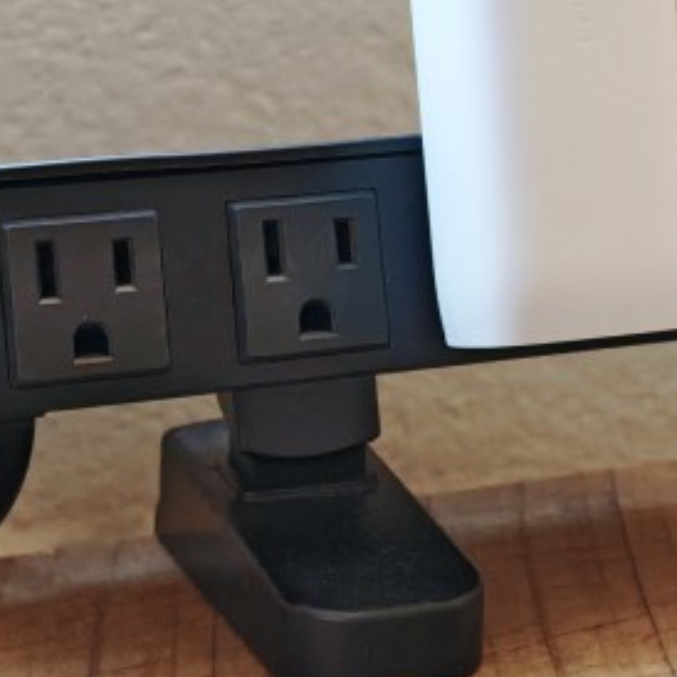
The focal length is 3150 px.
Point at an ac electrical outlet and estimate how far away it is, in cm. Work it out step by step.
Pixel: (85, 297)
Endpoints: (65, 381), (105, 213)
Apparent span = sqrt((105 - 65)^2 + (381 - 213)^2) = 173 px
True span ≈ 2.9 cm
Distance from the camera = focal length * true span / apparent span = 3150 * 2.9 / 173 = 52.8 cm
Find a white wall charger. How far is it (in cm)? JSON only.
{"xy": [552, 119], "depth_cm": 53.5}
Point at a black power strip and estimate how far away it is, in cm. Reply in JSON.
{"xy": [238, 332], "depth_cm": 54.4}
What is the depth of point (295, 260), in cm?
54.4
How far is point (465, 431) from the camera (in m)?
0.722
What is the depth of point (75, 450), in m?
0.691
